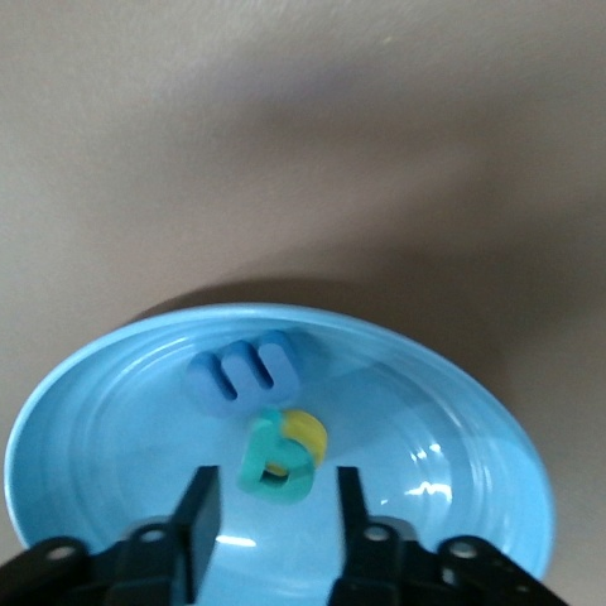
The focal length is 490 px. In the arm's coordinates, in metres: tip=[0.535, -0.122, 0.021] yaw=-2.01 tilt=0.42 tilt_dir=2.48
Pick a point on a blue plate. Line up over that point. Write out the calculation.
Blue plate: pixel (89, 442)
Going straight down, the gripper lands at: (279, 475)
Gap right in the image: about -0.075 m
Gap up in the image: about 0.001 m
Image right, in the arm's axes = (cos(yaw), sin(yaw)) = (cos(-2.01), sin(-2.01)) = (-0.425, -0.905)
Image up, in the arm's axes = (-sin(yaw), cos(yaw)) = (0.905, -0.425)
Move = gap right * image right + gap up * image up = -0.075 * (-0.425, -0.905) + 0.001 * (0.905, -0.425) = (0.033, 0.067) m
Goal = tip + move = (0.535, -0.122) + (0.033, 0.067) = (0.568, -0.055) m
Distance to move = sqrt(0.033^2 + 0.067^2) = 0.075 m
Already lined up (within 0.02 m)? 0.075 >= 0.02, so no
